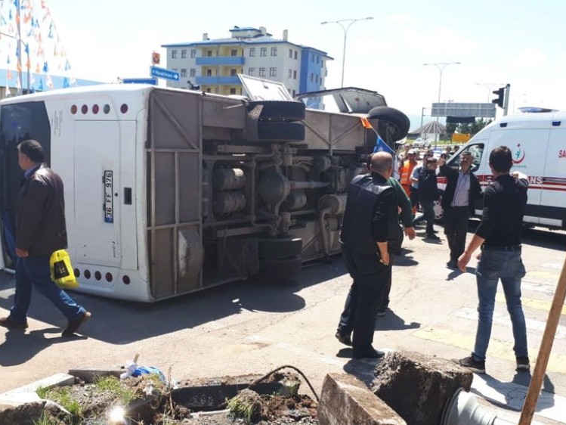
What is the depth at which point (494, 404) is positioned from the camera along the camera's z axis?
458 cm

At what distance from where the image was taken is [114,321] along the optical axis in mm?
6178

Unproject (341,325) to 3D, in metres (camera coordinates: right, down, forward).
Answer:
(0.55, 1.06, 5.67)

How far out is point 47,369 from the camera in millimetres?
4845

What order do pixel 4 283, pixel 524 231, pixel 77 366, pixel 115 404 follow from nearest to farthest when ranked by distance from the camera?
pixel 115 404 → pixel 77 366 → pixel 4 283 → pixel 524 231

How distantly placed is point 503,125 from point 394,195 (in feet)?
28.8

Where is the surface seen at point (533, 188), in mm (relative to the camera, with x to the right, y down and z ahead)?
(5092, -485, 12410)

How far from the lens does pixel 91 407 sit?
12.0ft

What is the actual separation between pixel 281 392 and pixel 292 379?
15 cm

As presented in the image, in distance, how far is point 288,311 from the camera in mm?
6843

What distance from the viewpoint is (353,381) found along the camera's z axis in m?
3.65

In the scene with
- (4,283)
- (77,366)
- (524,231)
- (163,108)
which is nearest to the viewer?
(77,366)

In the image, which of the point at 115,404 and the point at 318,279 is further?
the point at 318,279

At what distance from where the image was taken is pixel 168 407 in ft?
12.8

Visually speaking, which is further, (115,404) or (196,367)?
(196,367)

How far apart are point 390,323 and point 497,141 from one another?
766 centimetres

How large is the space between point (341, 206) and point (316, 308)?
2392mm

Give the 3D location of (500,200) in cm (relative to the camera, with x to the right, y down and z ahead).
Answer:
(181, -10, 508)

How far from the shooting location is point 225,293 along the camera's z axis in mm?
7450

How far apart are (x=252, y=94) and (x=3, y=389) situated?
5498mm

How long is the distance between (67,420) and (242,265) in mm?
4276

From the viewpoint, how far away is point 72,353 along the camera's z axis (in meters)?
5.22
